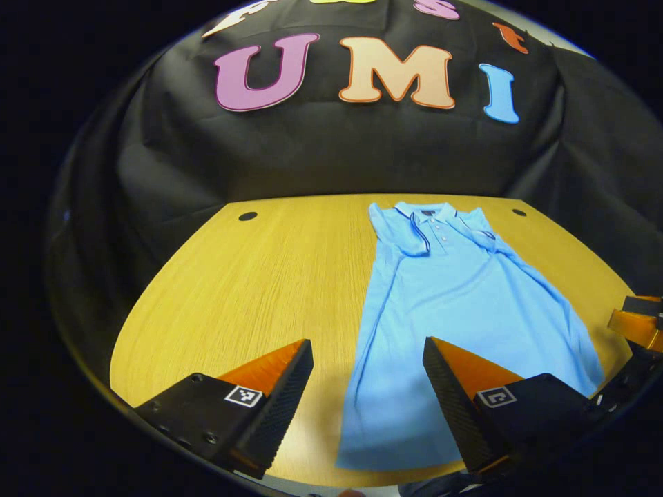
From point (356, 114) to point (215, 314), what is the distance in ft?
1.959

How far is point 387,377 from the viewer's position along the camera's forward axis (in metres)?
0.182

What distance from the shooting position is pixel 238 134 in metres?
0.524

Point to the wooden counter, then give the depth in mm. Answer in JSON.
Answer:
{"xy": [253, 290], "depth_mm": 314}

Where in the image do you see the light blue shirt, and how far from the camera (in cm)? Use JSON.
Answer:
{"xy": [454, 304], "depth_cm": 25.1}

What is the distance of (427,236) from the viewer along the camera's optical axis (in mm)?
399

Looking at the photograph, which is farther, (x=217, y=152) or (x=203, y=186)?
(x=203, y=186)

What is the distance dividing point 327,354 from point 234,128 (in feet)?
2.176

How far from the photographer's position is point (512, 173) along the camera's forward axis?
0.542m

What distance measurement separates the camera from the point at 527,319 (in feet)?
0.643

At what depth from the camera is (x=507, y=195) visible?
0.603m

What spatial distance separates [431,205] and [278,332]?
498mm

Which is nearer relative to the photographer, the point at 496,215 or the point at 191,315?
the point at 191,315

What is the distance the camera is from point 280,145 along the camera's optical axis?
556mm

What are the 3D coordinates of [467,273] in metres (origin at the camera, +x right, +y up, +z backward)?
(0.214, -0.045, -0.299)

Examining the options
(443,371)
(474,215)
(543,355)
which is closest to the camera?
(443,371)

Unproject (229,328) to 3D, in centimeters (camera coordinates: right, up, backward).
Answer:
(-13.8, -11.5, -25.1)

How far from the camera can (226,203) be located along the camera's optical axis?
2.235 ft

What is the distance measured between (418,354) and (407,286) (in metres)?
0.117
